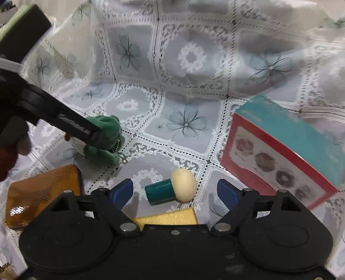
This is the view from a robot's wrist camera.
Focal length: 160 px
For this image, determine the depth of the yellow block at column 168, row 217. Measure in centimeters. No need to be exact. ~14 centimeters
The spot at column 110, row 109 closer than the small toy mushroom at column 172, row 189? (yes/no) No
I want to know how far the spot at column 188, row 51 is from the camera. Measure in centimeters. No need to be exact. ~22 centimeters
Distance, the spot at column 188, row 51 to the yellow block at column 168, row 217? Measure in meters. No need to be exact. ~0.23 meters
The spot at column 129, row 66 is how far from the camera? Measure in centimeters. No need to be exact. ~28 centimeters
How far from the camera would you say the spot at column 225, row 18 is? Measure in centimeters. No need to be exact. ~17 centimeters
